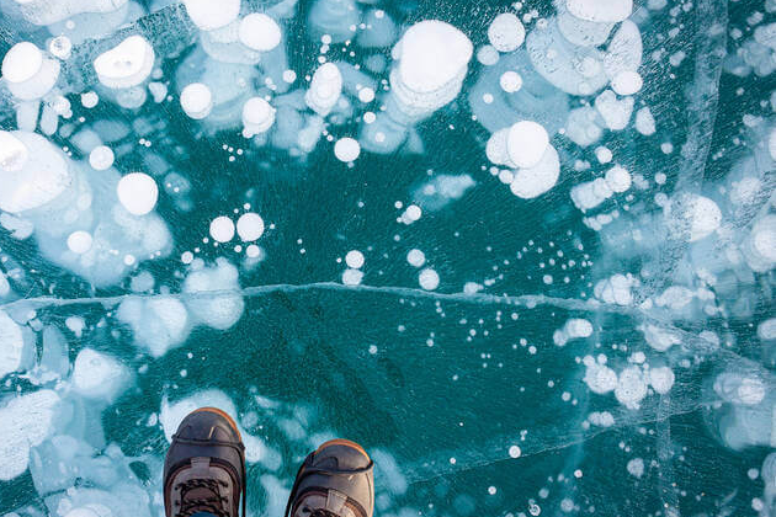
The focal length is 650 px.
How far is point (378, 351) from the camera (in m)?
1.05
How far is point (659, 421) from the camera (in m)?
1.03
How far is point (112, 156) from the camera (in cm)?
108.9
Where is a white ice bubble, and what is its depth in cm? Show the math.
Pixel: (430, 64)
Opposite edges: (409, 105), (450, 25)
Size in pixels = sqrt((450 - 409)^2 + (105 - 25)^2) = 90 px
Real size: about 15.0 cm
Distance = focal length * real size / size in pixels = 650 * 15.0 / 90 = 108.3 cm
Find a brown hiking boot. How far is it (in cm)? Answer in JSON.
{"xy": [206, 469], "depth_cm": 99.6}
